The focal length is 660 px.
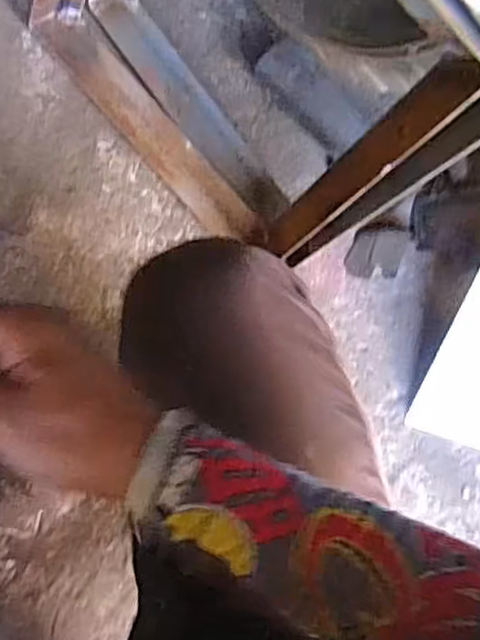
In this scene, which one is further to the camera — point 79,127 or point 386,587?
point 79,127

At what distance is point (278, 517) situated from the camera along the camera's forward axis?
28.7 centimetres

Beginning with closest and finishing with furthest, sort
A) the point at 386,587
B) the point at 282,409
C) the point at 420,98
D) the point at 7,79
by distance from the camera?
the point at 386,587 < the point at 282,409 < the point at 420,98 < the point at 7,79

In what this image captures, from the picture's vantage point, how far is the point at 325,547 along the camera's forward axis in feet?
0.94

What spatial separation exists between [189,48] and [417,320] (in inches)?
16.93

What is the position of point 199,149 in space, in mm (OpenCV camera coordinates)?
(-49, -200, 772)

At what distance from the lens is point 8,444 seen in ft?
0.89

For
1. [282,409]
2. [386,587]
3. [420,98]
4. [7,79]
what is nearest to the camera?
[386,587]

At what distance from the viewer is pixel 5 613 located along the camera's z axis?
701 millimetres

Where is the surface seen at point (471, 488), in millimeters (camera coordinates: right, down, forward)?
(270, 199, 808)

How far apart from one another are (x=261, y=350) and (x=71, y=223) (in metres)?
0.42

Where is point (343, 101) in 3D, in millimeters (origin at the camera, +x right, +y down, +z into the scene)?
(115, -249, 757)

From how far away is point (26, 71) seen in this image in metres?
0.75

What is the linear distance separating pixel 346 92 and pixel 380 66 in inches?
3.66

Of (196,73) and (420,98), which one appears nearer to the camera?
(420,98)

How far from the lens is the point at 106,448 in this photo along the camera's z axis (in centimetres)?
29.7

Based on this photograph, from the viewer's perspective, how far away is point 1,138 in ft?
2.44

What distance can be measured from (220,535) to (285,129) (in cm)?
59.9

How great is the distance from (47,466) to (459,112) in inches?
15.42

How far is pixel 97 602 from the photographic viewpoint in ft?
2.36

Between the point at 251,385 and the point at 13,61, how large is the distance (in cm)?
54.9

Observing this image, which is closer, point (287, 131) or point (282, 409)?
point (282, 409)

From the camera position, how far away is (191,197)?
76.3 cm
